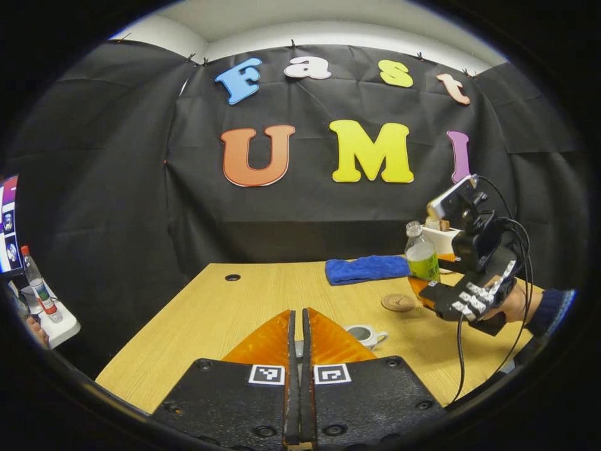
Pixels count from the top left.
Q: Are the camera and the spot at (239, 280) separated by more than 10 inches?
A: Yes
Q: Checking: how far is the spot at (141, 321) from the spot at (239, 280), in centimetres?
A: Around 48.9 centimetres
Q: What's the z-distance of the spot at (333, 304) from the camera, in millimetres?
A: Around 451 millimetres
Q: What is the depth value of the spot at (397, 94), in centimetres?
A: Around 66.6 centimetres
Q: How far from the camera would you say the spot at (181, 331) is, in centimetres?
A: Around 29.9 centimetres
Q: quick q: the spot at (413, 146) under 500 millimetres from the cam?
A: No
